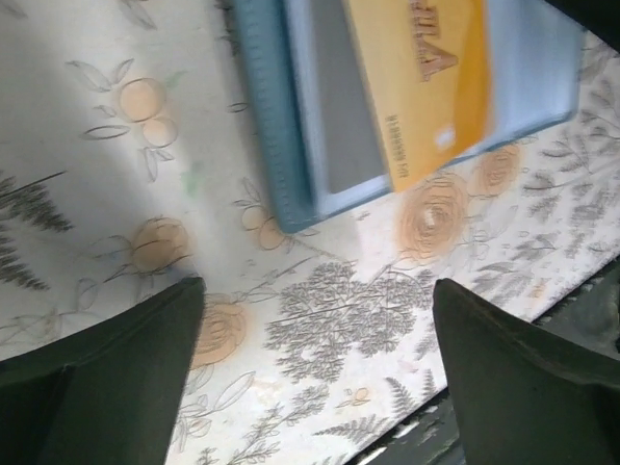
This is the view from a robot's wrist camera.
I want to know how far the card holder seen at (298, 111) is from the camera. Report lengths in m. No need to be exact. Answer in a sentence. It's roughly 0.14 meters from the lens.
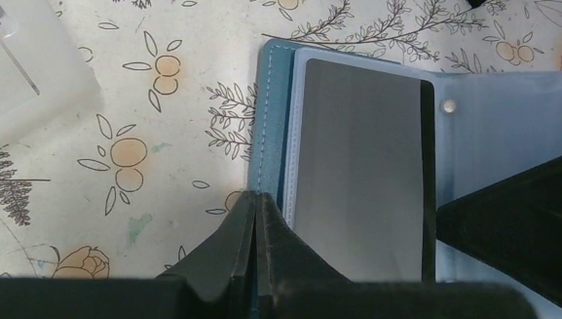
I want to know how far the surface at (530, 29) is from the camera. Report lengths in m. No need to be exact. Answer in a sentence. It's roughly 0.20 meters from the lens.
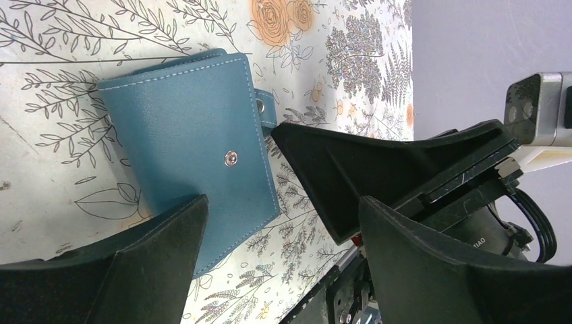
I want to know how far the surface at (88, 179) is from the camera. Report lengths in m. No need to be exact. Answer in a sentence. It's roughly 0.12 meters from the lens.
